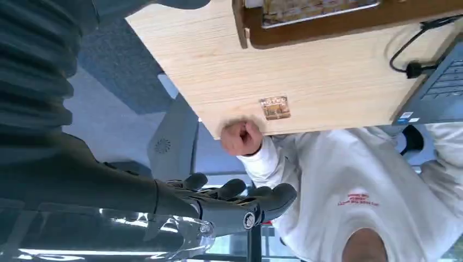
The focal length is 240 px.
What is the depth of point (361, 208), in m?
0.741
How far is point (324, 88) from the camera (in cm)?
43.0
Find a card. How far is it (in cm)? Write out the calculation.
Position in the image: (274, 108)
Edges: (262, 110), (288, 106)
Apparent size = √((288 − 262)² + (110 − 106)²) = 26 px
Physical size ≈ 5.5 cm
Depth = focal length × physical size / apparent size = 240 × 5.5 / 26 = 50.8 cm
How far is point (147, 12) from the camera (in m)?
0.292
